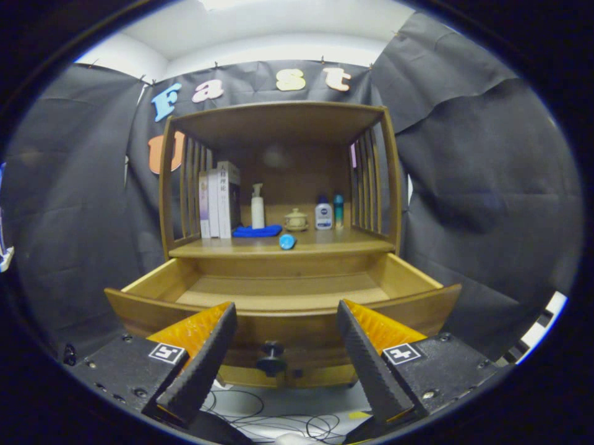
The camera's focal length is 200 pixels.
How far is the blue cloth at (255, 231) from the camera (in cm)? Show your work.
True span ≈ 15.1 cm
Edges: (232, 232), (281, 230)
Span in pixels = √((281 − 232)² + (232 − 230)²) = 49 px
Distance from the camera = focal length × true span / span in pixels = 200 × 15.1 / 49 = 61.6 cm
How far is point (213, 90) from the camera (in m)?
0.920
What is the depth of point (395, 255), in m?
0.395
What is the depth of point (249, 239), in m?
0.553
